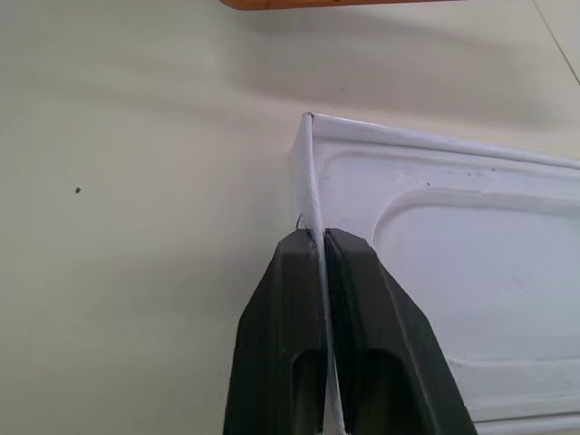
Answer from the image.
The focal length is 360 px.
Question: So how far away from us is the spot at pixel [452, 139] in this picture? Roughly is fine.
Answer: 5 inches

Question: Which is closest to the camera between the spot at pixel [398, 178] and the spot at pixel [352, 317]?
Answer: the spot at pixel [352, 317]

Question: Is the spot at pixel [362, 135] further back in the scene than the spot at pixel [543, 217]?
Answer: no

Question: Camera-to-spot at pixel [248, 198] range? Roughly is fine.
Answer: 4 inches

